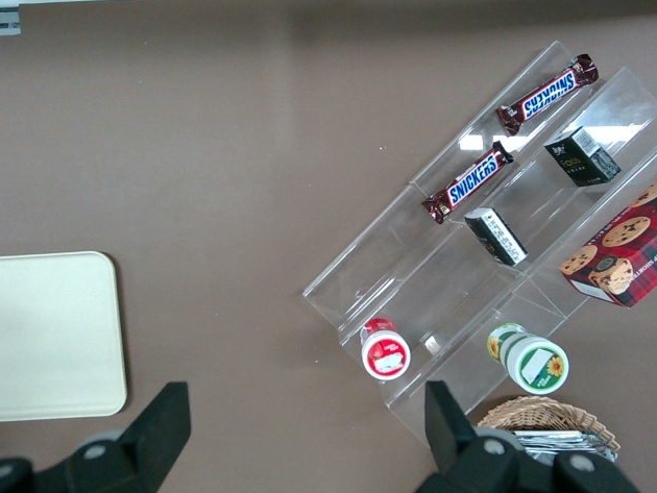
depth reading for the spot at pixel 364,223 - 0.622 m
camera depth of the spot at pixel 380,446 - 0.650 m
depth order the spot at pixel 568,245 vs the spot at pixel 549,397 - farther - the spot at pixel 549,397
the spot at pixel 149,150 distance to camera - 0.613 m
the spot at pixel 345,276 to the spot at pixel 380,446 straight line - 0.273 m
